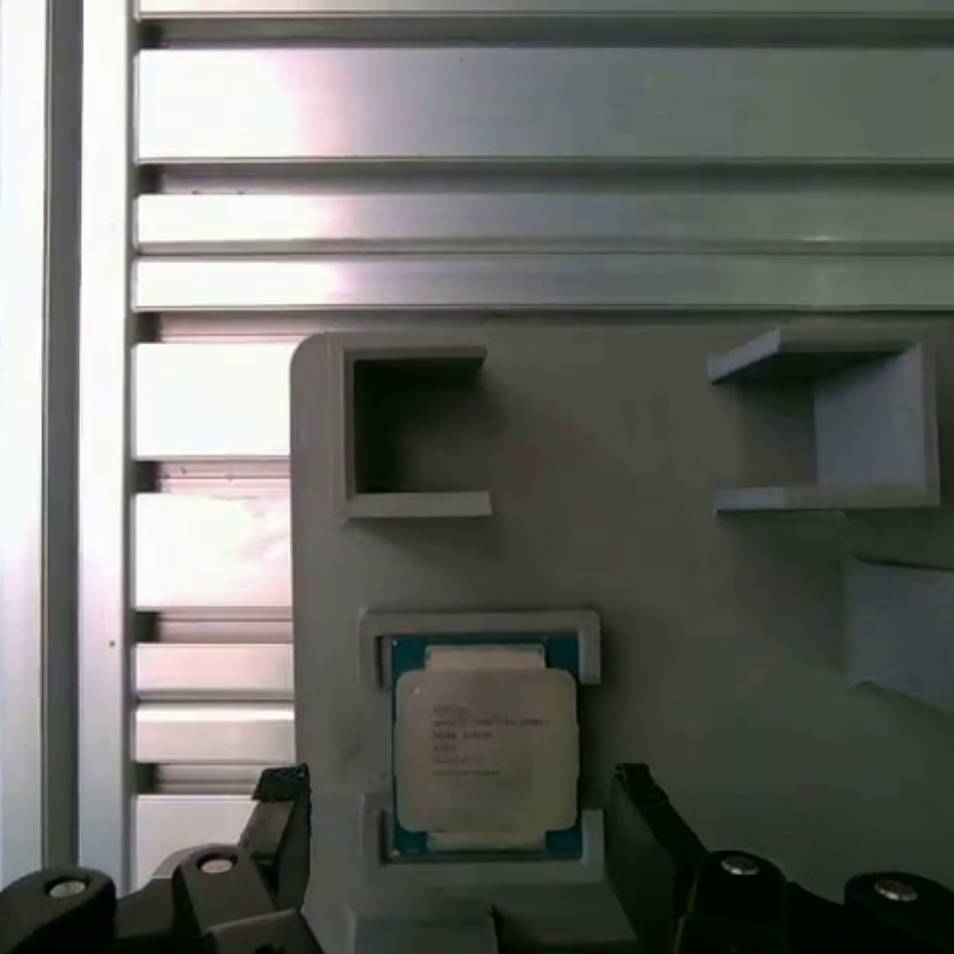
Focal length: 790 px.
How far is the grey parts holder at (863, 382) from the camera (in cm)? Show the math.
True size: about 3.9 cm
Edges: (819, 322), (827, 507)
Apparent size = sqrt((827 - 819)^2 + (507 - 322)^2) = 185 px
Distance = focal length * true size / apparent size = 790 * 3.9 / 185 = 16.7 cm
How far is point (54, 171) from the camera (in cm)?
21.3
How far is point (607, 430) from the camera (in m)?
0.20
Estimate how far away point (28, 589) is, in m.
0.21
